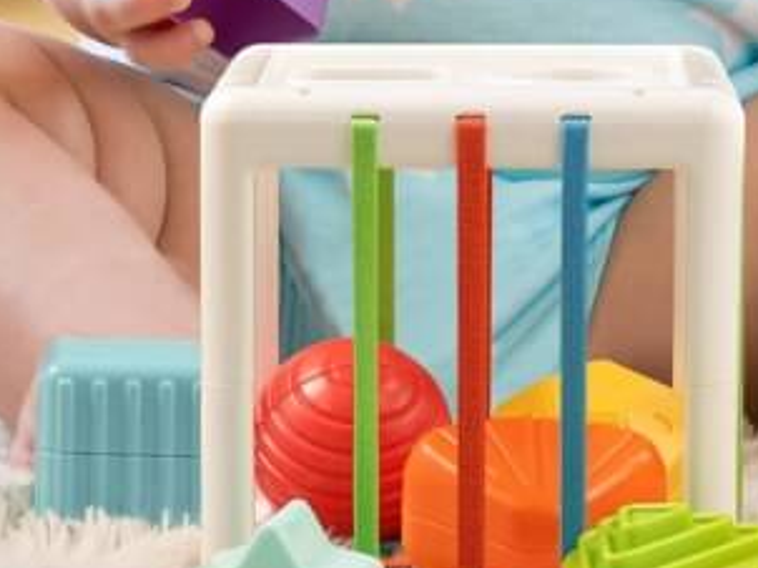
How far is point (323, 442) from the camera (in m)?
2.20
